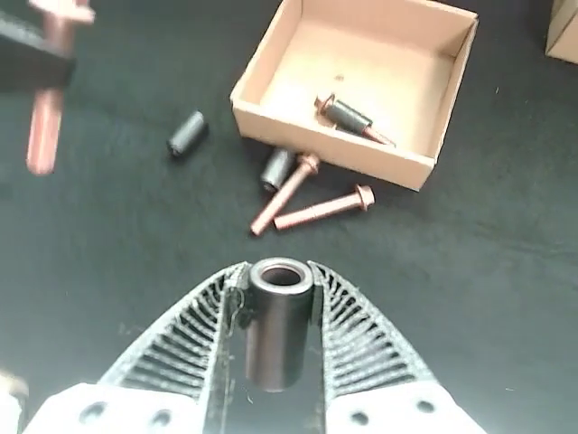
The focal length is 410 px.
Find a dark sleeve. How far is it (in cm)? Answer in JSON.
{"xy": [278, 326], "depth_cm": 11.8}
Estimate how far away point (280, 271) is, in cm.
12.3
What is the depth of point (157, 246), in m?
0.33
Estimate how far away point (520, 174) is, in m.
0.34
